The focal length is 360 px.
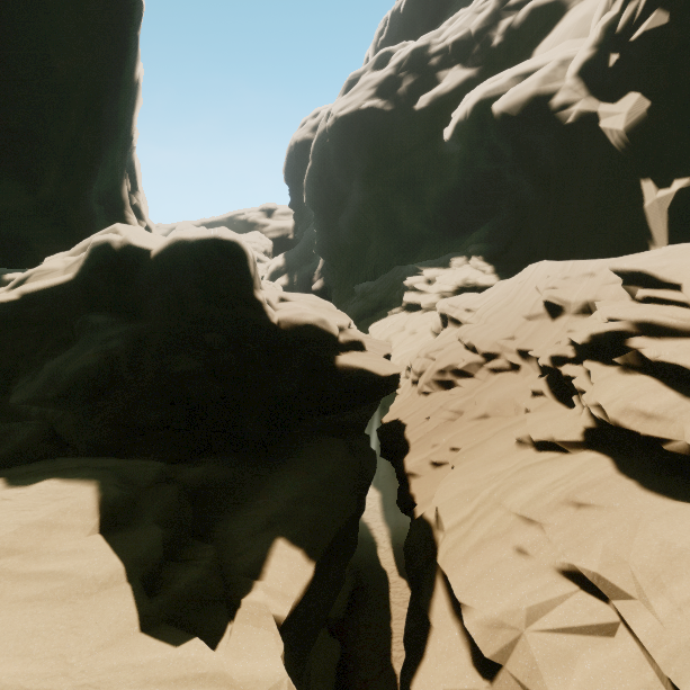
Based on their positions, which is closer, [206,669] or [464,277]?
[206,669]

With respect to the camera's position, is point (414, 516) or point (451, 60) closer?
point (414, 516)

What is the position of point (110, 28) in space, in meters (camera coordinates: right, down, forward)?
(-11.84, -15.99, 18.44)

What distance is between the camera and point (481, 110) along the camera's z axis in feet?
89.9

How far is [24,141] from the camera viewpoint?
1688 centimetres

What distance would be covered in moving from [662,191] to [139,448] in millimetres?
22840

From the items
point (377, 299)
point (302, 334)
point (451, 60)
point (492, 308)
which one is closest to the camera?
point (302, 334)

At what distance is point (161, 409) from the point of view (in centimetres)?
784

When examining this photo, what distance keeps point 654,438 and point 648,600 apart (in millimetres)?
2510

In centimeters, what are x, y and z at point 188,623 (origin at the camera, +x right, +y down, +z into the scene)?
(-190, 338, 433)

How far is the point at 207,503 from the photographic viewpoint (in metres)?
7.05

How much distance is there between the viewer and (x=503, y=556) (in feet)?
19.6

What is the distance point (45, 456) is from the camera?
7.97 metres

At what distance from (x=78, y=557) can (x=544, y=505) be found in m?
7.22

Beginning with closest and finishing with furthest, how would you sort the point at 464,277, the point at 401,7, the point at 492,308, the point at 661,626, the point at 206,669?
the point at 206,669, the point at 661,626, the point at 492,308, the point at 464,277, the point at 401,7

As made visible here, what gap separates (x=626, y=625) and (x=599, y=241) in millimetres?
20056

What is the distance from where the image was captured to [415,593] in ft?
23.0

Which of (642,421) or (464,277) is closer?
(642,421)

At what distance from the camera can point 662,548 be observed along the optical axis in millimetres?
4803

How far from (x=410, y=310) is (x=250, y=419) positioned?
2169 cm

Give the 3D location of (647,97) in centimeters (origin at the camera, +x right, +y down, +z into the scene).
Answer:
(1542, -1260, 1855)

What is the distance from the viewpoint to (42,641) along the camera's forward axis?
3.73m

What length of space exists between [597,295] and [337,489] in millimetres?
9060
